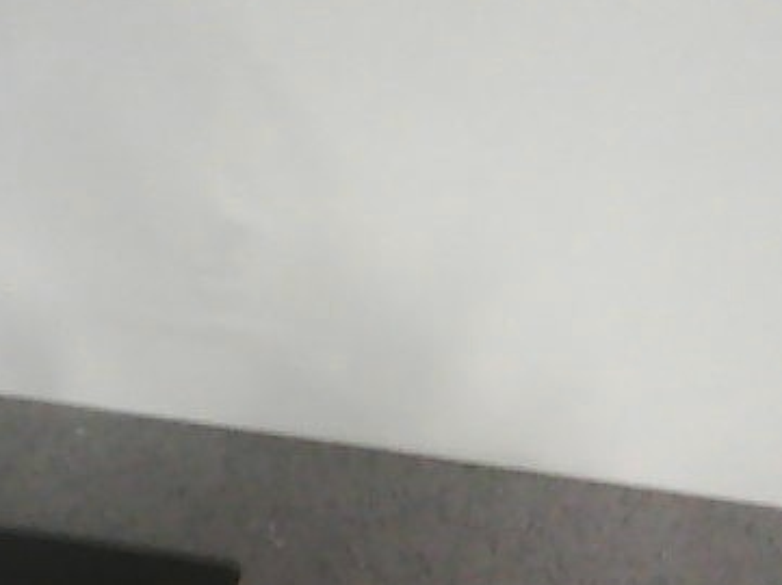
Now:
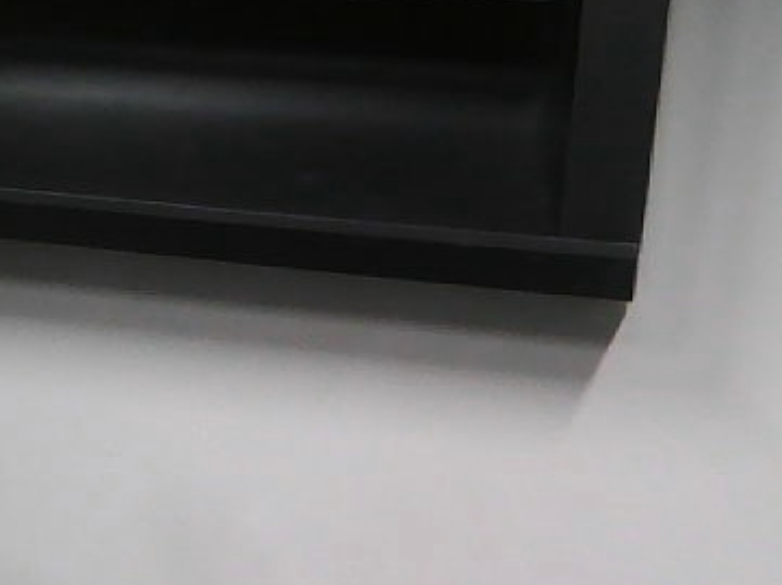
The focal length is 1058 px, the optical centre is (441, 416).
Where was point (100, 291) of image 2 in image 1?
out of view
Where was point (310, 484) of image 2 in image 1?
[110, 0]
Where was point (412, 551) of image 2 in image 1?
[256, 92]
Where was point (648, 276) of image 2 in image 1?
out of view
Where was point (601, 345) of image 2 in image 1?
out of view
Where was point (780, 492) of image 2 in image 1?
out of view
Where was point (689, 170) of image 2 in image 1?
out of view
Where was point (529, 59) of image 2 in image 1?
out of view
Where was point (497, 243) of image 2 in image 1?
out of view
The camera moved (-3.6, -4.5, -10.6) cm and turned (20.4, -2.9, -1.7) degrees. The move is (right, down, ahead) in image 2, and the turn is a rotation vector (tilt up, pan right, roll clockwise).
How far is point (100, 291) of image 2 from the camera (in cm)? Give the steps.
Same point in image 1: out of view, so can't triangulate
Depth ≈ 56.9 cm
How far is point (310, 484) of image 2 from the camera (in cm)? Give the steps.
Same point in image 1: (110, 0)
Lens distortion: small
Corrected for the turn = (110, 0) rotated by (-20.4, 2.9, 1.7) degrees = (195, 391)
Disparity in x = 195 - 310 = -115 px
Pixels from centre = 195 - 441 = -246 px
Depth = (focal length × move right - pixels from centre × move ahead) / disparity = (1058 × (-3.6) - (-246) × (-10.6)) / (-115) = (-3808.8 - 2607.6) / (-115) = -6416.4 / (-115) = 55.8 cm
